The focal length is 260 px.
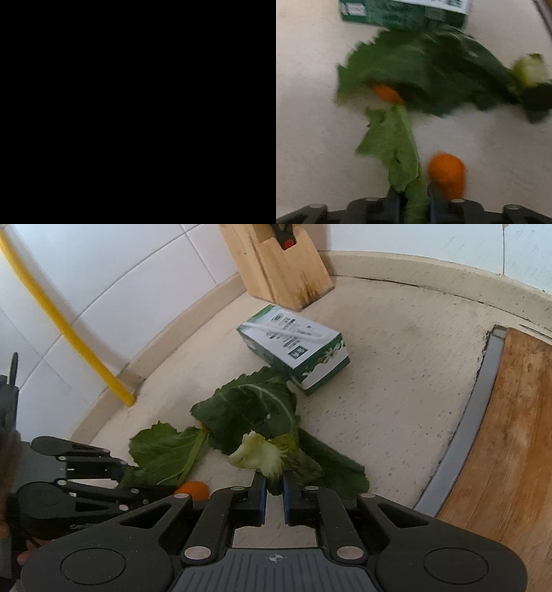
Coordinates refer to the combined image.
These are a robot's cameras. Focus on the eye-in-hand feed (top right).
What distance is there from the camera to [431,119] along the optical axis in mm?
210

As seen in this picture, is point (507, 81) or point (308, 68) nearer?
point (507, 81)

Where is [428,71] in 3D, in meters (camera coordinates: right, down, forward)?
(0.011, -0.032, 0.201)

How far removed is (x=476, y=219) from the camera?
0.275 ft

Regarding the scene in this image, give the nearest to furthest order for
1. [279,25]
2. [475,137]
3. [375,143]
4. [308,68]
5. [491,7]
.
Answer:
[375,143] < [475,137] < [308,68] < [279,25] < [491,7]

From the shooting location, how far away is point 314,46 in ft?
0.81

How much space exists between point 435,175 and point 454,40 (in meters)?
0.11

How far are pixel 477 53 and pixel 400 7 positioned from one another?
86 millimetres

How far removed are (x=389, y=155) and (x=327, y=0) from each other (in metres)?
0.24

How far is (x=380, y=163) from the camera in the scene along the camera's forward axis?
187 mm

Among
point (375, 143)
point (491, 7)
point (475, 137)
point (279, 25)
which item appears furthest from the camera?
point (491, 7)

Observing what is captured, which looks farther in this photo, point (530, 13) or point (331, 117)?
point (530, 13)

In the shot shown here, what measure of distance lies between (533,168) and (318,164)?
16.9cm

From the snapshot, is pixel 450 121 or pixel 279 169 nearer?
pixel 279 169

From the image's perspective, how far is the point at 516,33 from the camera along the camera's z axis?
0.921 ft

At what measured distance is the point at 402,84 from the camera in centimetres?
19.7

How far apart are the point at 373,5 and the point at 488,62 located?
124mm

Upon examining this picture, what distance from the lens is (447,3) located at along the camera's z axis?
0.23m

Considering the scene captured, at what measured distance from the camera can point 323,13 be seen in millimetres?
278

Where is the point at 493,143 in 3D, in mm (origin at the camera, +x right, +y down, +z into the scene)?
(65, 25, 202)

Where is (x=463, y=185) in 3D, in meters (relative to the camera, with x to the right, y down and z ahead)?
(0.034, 0.049, 0.168)

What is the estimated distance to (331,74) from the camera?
22.8cm
